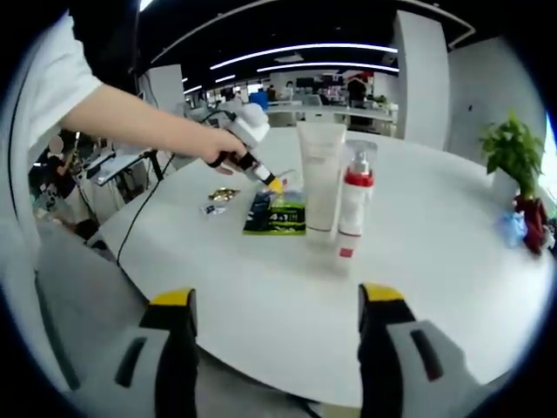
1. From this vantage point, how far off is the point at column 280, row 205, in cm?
38.4 centimeters
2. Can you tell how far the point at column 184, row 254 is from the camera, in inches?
11.5 inches
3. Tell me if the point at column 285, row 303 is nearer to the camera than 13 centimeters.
No
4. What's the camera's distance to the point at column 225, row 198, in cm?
43.6 centimeters
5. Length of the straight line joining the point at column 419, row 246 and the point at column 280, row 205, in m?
0.290 meters
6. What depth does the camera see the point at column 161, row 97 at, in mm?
3141 millimeters
